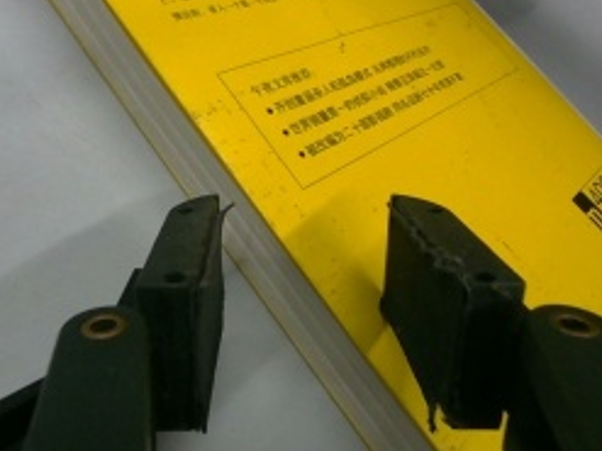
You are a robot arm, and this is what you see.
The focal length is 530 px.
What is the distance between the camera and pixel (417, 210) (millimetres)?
94 millimetres.
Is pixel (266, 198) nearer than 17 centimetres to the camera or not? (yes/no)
Yes.
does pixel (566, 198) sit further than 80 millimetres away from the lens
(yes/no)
Yes.
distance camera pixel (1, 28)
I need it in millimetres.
125 millimetres.
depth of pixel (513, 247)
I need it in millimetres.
138 millimetres.
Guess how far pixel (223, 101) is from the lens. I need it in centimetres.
10.6 centimetres.
